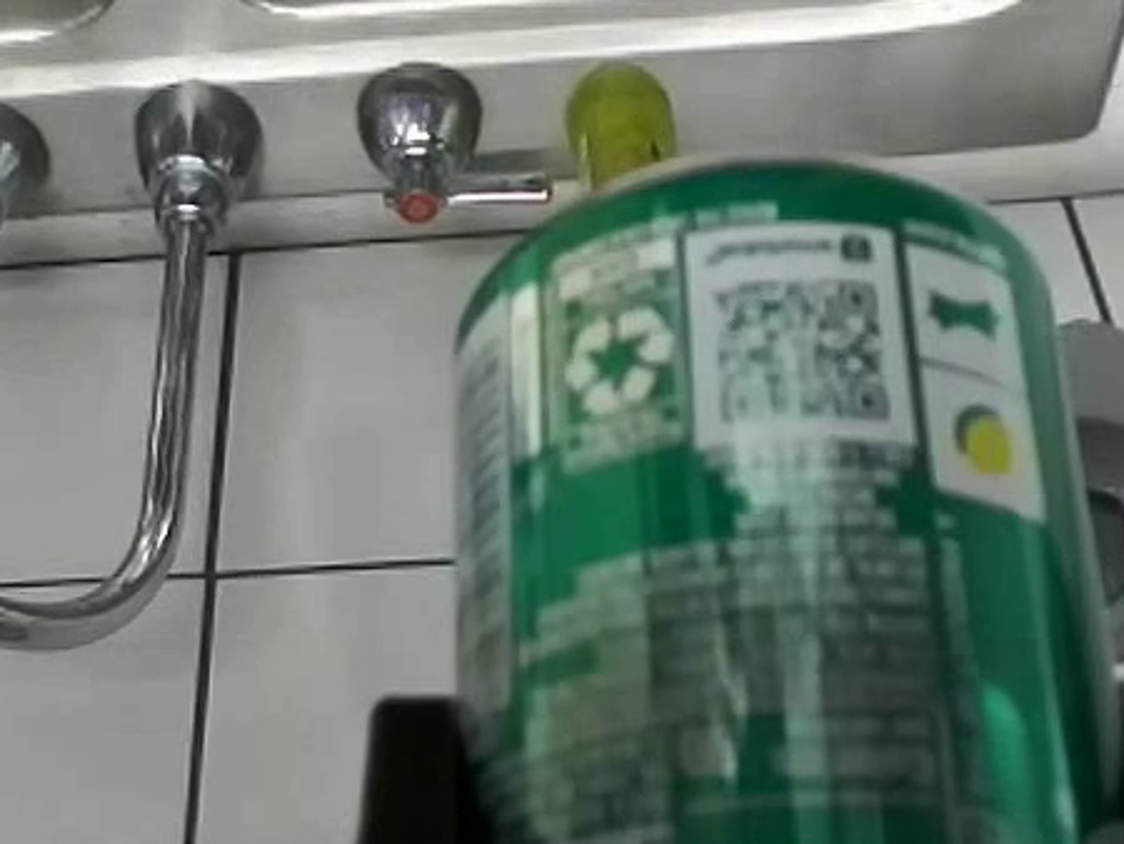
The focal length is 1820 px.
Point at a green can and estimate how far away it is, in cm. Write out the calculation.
Pixel: (780, 672)
Endpoints: (467, 735), (1104, 639)
Size in the image = √((1104 - 467)² + (735 - 639)²) = 644 px
Real size ≈ 5.2 cm
Distance from the camera = focal length × real size / size in the image = 1820 × 5.2 / 644 = 14.7 cm
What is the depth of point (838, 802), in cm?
13.2
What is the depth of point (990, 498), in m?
0.144
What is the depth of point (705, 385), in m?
0.146
